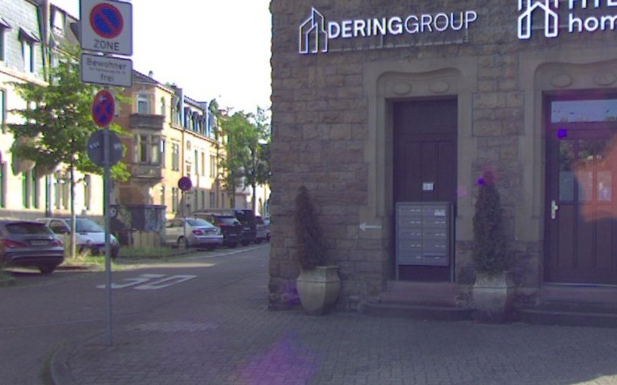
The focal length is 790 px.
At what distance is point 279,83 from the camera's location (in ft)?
39.6

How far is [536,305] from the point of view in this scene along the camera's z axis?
10.4 meters

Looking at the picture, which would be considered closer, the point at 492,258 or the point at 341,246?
the point at 492,258

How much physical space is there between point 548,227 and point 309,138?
373 centimetres

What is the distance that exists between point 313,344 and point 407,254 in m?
3.09

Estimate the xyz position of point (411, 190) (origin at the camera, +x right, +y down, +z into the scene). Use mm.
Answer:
(1549, -26, 11766)

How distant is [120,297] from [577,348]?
10075mm

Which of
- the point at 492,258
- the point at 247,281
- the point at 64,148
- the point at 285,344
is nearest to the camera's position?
the point at 285,344

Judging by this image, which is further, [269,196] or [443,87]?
[269,196]

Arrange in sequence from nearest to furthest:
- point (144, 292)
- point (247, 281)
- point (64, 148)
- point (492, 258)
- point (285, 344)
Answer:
point (285, 344)
point (492, 258)
point (144, 292)
point (247, 281)
point (64, 148)

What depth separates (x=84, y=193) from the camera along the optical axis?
52.9m

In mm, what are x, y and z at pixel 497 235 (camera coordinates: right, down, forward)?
(2476, 531, 10131)

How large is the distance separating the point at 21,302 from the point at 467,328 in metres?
8.87

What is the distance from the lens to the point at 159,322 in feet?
35.7

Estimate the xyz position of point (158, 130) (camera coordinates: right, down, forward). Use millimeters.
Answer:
(-11706, -4630, 64325)

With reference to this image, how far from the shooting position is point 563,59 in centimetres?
1037

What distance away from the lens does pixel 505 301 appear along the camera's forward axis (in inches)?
396

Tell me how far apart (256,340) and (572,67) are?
5.40 meters

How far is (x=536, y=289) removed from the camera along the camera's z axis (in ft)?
34.0

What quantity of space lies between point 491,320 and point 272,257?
11.6 feet

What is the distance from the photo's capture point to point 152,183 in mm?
64277

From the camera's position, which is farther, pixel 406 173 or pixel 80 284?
pixel 80 284

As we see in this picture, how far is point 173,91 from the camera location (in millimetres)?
73159
